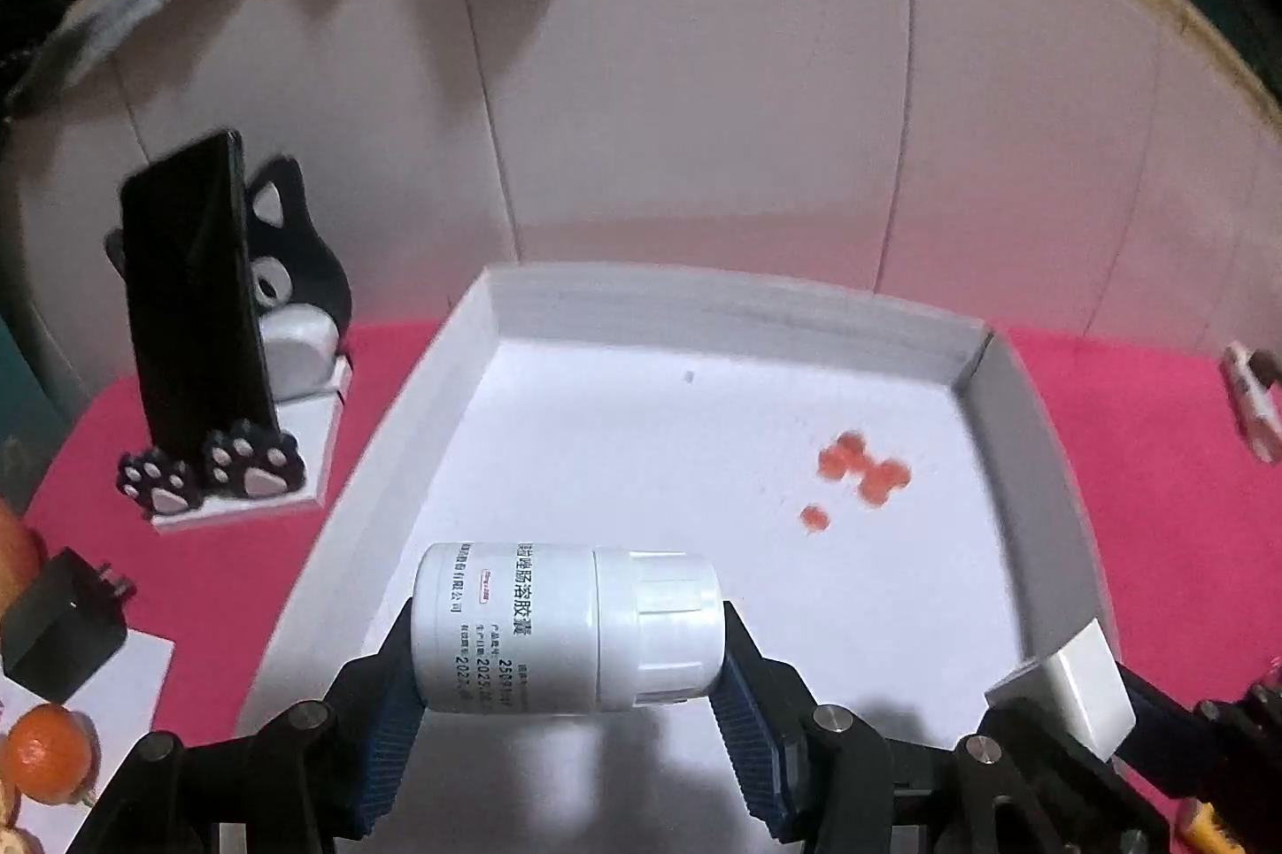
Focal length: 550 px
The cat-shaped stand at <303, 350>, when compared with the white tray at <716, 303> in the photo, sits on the left.
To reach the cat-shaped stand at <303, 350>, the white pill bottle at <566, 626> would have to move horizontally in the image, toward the left.
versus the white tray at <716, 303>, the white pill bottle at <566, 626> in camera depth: closer
